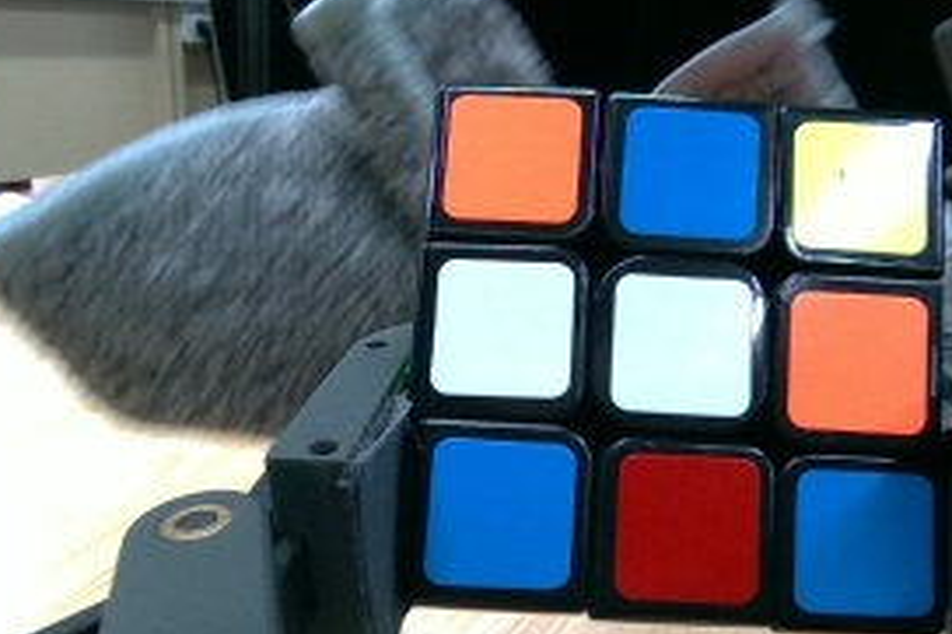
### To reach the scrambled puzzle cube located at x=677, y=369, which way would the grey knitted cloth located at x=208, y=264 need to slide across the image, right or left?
Right

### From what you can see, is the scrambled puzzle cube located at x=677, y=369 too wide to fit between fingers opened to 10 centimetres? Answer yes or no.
No

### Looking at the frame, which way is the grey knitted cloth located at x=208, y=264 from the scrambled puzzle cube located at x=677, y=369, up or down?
Up

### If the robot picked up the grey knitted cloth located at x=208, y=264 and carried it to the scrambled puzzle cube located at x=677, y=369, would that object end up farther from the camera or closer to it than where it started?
Closer

